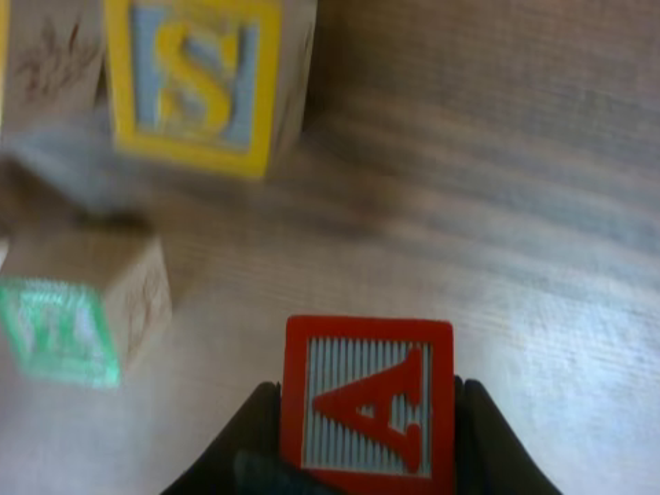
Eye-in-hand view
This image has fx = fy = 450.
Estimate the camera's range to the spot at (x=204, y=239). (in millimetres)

131

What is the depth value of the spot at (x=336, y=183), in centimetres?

11.6

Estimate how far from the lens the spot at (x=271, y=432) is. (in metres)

0.070

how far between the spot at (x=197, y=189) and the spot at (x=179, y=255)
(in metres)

0.024

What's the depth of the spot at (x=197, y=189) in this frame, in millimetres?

123

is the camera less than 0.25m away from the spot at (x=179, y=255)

yes

